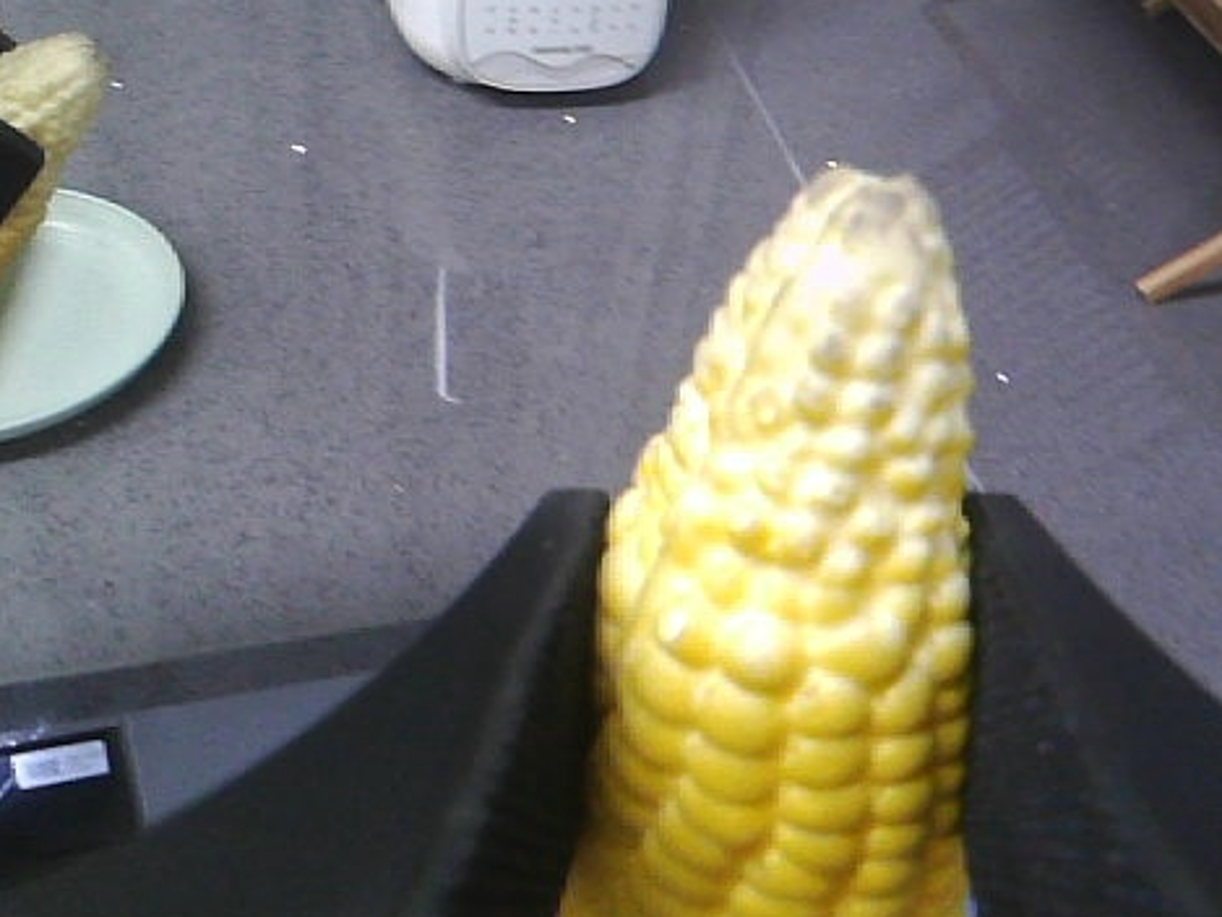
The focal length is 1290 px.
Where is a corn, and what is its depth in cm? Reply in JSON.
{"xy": [782, 631], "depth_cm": 9.5}
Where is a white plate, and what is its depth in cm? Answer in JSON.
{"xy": [89, 300], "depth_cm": 69.9}
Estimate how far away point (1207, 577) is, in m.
0.727
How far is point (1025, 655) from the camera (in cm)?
9.0
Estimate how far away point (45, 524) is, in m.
0.603
